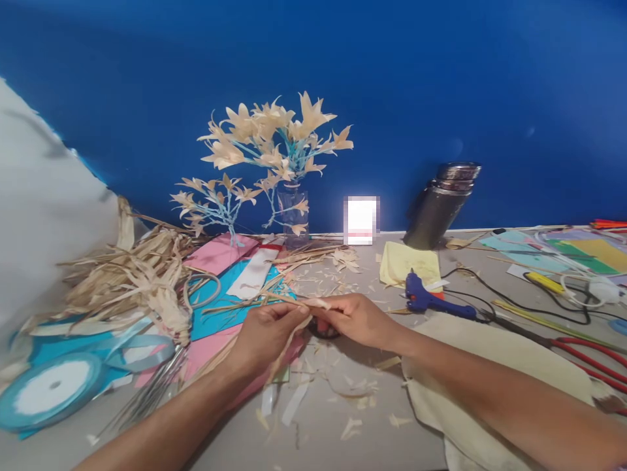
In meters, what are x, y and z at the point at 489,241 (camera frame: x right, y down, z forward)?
(0.483, 0.023, 0.547)

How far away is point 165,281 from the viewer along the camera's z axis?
0.363 m

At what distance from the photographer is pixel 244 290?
1.313 feet

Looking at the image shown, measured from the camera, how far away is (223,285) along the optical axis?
41.9 cm

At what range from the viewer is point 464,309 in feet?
1.138

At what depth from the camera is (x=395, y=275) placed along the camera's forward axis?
0.440 metres

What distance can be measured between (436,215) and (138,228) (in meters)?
0.701

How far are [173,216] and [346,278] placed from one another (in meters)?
0.428

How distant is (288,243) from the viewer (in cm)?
53.8

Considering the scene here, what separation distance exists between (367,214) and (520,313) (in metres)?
0.386

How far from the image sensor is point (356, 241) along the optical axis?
52.6 centimetres

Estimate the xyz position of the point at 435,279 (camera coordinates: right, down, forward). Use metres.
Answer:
(0.259, 0.123, 0.428)

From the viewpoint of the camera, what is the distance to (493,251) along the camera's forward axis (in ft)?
1.693

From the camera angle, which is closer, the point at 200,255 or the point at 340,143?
the point at 340,143

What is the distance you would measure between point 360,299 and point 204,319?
268mm

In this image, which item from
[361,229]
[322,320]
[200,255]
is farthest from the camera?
[361,229]

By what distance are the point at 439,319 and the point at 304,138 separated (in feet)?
1.402

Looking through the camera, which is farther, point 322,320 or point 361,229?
point 361,229

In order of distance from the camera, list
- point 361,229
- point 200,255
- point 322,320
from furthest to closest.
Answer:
point 361,229, point 200,255, point 322,320

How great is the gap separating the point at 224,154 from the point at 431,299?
1.470ft

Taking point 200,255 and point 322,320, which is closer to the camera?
point 322,320

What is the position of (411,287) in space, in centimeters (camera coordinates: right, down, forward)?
(19.4, 13.7, 40.0)

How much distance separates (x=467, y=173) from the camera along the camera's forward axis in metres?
0.358
